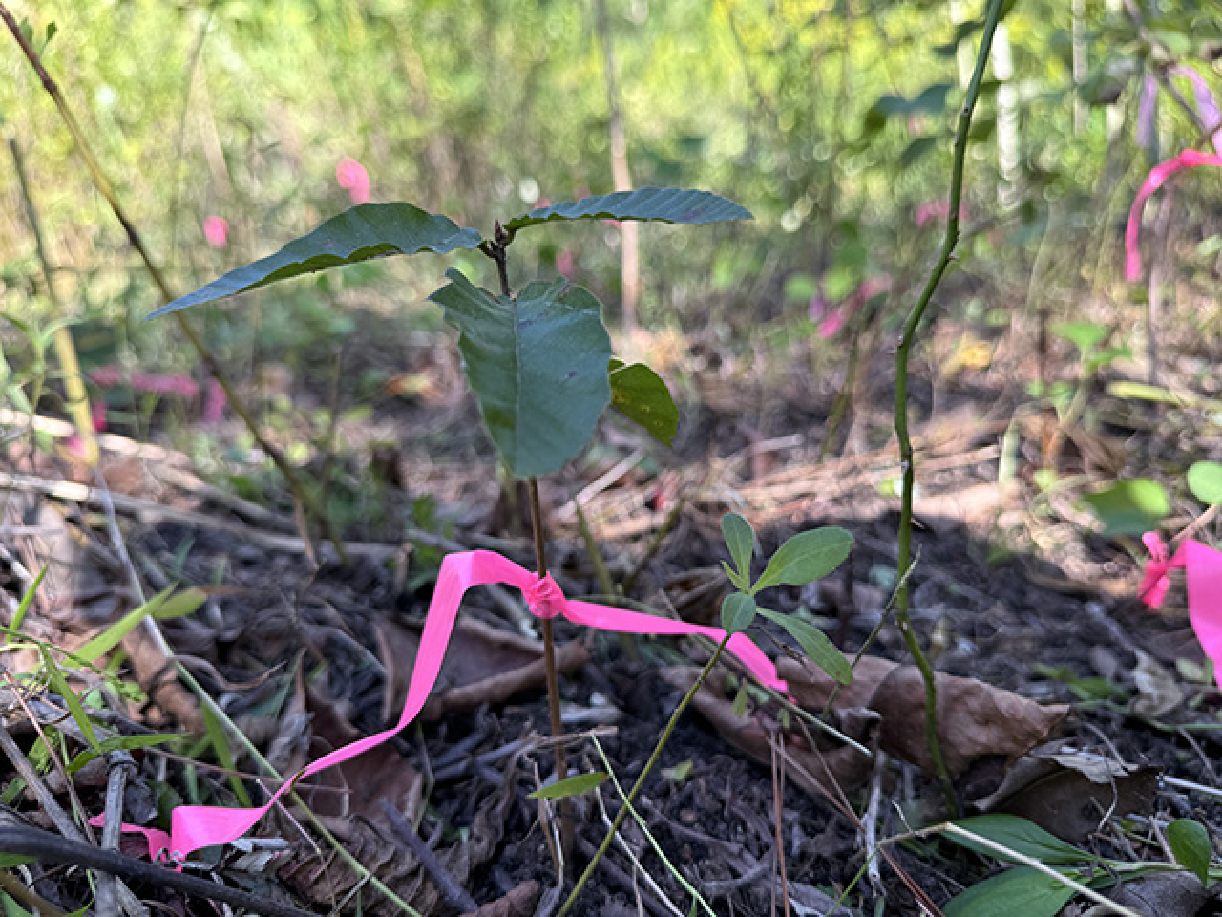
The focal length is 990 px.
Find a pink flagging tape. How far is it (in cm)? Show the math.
Position in the image: (424, 677)
Opposite edges: (92, 820), (745, 637)
Size in the image = sqrt((745 - 92)^2 + (820 - 637)^2) = 678 px
Real size: about 22.3 cm
Depth = focal length * real size / size in the image = 990 * 22.3 / 678 = 32.6 cm
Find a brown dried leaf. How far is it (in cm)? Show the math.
Position in the image: (957, 713)
Opposite edges: (778, 671), (1045, 736)
Size in the image = sqrt((1045 - 778)^2 + (736 - 671)^2) = 275 px
Real size: about 10.4 cm
Depth = focal length * real size / size in the image = 990 * 10.4 / 275 = 37.4 cm
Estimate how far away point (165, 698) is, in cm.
41.4
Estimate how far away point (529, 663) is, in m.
0.447
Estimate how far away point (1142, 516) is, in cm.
50.8
